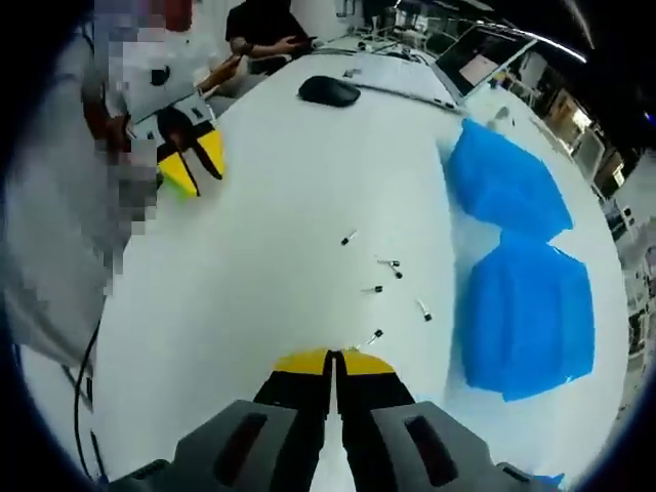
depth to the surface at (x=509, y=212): 170 mm.
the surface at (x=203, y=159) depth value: 159 mm.
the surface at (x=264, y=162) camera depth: 212 mm.
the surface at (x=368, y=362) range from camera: 90 mm.
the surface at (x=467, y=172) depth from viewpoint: 190 mm.
